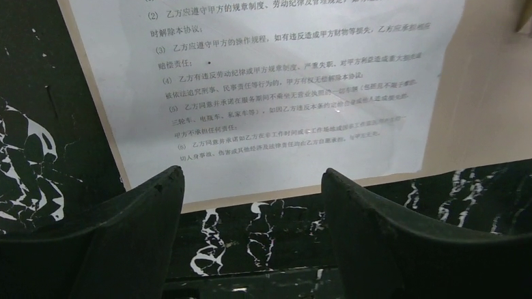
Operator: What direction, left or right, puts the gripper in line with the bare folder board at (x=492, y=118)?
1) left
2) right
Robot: 2
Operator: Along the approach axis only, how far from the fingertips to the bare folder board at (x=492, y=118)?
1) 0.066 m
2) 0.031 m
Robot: 1
